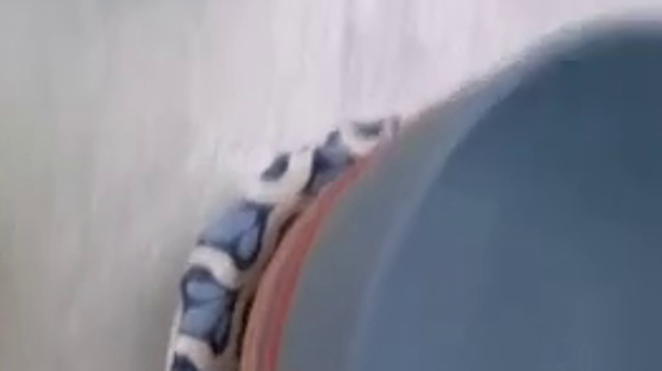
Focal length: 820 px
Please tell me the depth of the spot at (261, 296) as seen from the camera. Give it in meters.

0.220

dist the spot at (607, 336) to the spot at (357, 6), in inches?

6.7

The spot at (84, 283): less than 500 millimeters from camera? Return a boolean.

true

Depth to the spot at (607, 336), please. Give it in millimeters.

231

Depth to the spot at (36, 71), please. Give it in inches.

11.6

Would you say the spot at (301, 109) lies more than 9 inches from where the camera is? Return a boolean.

true

